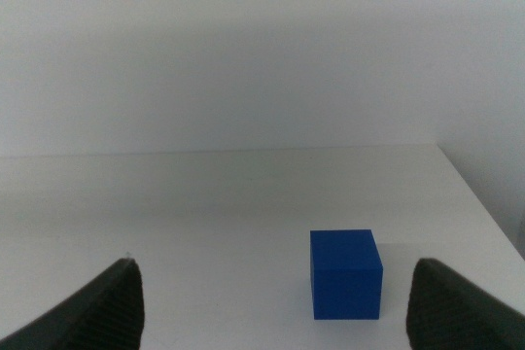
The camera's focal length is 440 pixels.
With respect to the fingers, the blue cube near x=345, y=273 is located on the right.
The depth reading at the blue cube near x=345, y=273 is 0.319 m.
